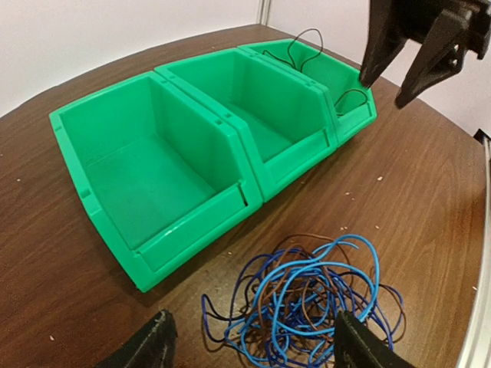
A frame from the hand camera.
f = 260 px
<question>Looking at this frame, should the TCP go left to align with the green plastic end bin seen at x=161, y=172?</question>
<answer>Yes.</answer>
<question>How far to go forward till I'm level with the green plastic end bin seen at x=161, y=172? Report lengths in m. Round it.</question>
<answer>0.18</answer>
